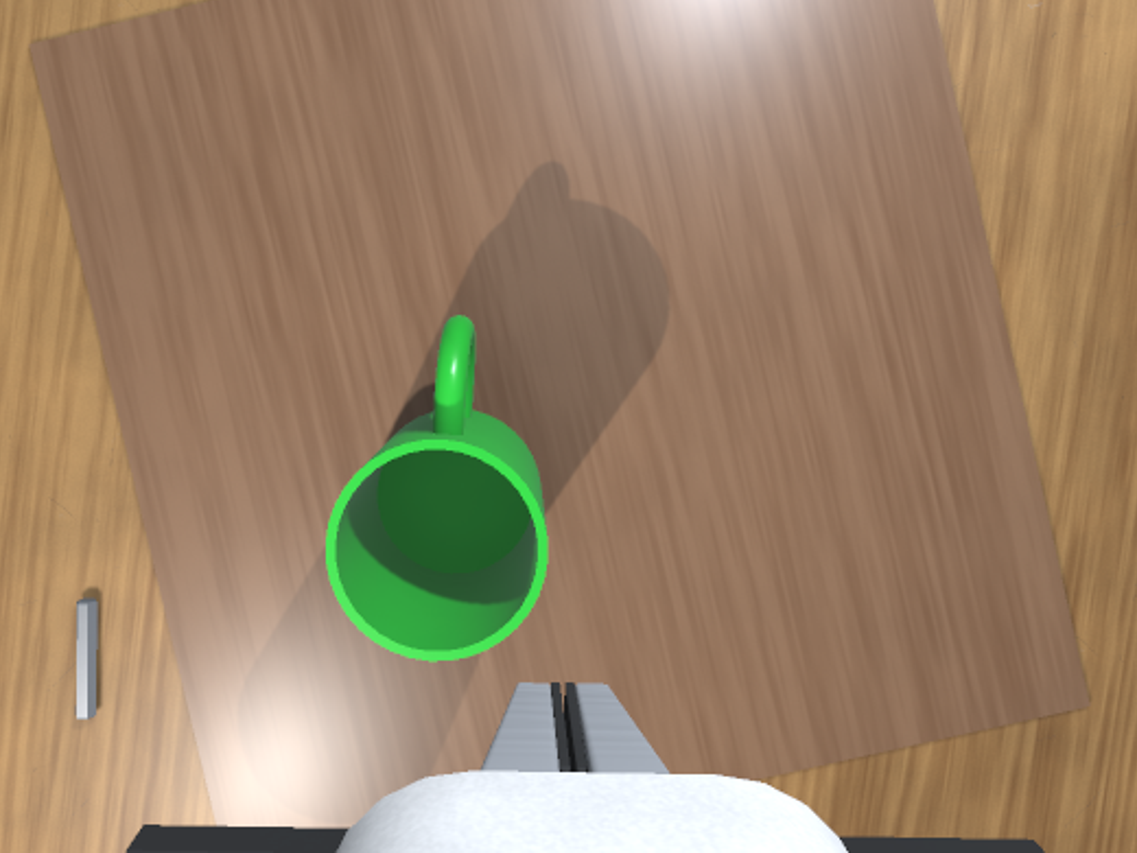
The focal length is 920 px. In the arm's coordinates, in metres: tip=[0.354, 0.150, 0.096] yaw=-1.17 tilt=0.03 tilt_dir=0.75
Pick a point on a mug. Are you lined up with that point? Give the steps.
Mug: at (442, 526)
Going straight down, the gripper lands at: (545, 554)
Gap right in the image ≈ -0.037 m
Gap up in the image ≈ -0.011 m (measured in the arm's xy plane; from this camera angle, the point appears above the landing spot)
Image right, in the arm's axes = (cos(yaw), sin(yaw)) = (cos(-1.17), sin(-1.17)) = (0.390, -0.921)
Image up, in the arm's axes = (-sin(yaw), cos(yaw)) = (0.921, 0.390)
Move = gap right × image right + gap up × image up = -0.037 × (0.390, -0.921) + (-0.011) × (0.921, 0.390) = (-0.025, 0.030) m
Goal = tip + move = (0.354, 0.150) + (-0.025, 0.030) = (0.329, 0.180) m
Length of the move = √((-0.025)² + 0.030²) = 0.039 m
Lined up (within 0.02 m)? 0.039 ≥ 0.02, so no
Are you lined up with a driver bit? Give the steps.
Driver bit: at (86, 659)
Going straight down, the gripper lands at: (545, 554)
Gap right in the image ≈ -0.174 m
Gap up in the image ≈ -0.065 m
Image right, in the arm's axes = (cos(yaw), sin(yaw)) = (cos(-1.17), sin(-1.17)) = (0.390, -0.921)
Image up, in the arm's axes = (-sin(yaw), cos(yaw)) = (0.921, 0.390)
Move = gap right × image right + gap up × image up = -0.174 × (0.390, -0.921) + (-0.065) × (0.921, 0.390) = (-0.128, 0.135) m
Goal = tip + move = (0.354, 0.150) + (-0.128, 0.135) = (0.226, 0.285) m
Length of the move = √((-0.128)² + 0.135²) = 0.186 m
Lined up (within 0.02 m)? 0.186 ≥ 0.02, so no
